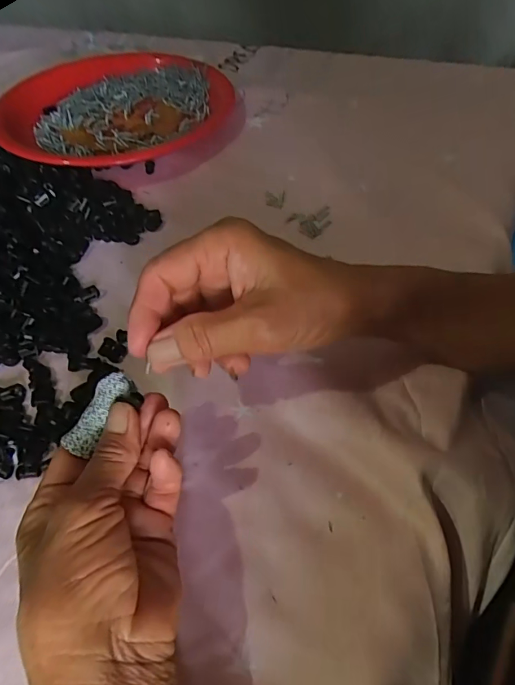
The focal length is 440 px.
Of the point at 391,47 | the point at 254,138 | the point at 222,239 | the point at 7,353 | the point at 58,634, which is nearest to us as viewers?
the point at 58,634

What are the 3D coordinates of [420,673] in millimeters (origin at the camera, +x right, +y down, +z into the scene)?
(80, 162, 211)

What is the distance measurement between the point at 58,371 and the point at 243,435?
148 mm

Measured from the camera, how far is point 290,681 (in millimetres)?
198

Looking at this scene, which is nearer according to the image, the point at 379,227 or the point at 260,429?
the point at 260,429

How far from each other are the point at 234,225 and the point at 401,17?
0.78 m

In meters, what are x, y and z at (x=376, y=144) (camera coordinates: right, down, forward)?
(0.122, -0.202, 0.460)

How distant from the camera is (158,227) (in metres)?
0.40

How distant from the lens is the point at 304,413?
27.8 centimetres

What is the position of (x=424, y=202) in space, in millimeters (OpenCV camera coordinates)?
(162, -135, 433)

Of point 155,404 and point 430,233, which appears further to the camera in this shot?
point 430,233

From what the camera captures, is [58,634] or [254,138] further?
[254,138]

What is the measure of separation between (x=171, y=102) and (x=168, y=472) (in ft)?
1.53

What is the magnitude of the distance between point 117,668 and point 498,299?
0.26 metres

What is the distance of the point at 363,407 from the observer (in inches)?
10.65

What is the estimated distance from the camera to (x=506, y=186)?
42.6cm

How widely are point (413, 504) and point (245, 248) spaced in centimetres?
16.4

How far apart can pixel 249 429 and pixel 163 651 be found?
0.13 metres

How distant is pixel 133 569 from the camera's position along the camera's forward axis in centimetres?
18.2

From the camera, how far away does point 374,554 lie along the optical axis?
0.23 m

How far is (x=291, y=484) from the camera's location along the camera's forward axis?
25.7cm

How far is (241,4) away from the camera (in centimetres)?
81.2

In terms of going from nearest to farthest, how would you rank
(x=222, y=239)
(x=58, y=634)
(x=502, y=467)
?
(x=58, y=634) < (x=222, y=239) < (x=502, y=467)
